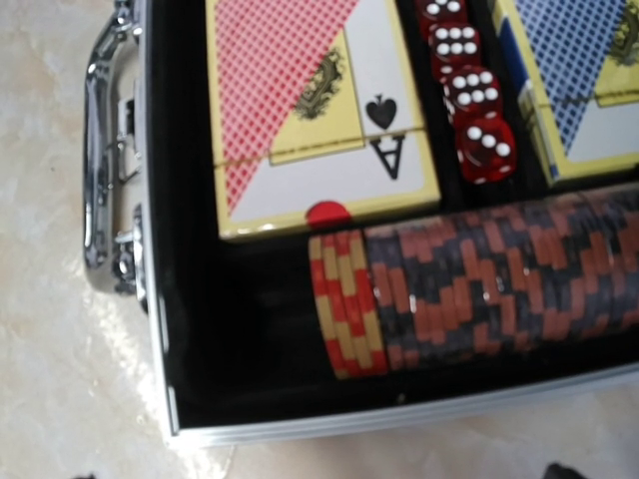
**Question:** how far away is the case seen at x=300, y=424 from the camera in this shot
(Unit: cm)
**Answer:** 12.5

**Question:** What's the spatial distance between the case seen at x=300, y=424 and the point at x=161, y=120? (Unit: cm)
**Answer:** 9.9

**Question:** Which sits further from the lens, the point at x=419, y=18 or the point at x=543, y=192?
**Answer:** point at x=419, y=18

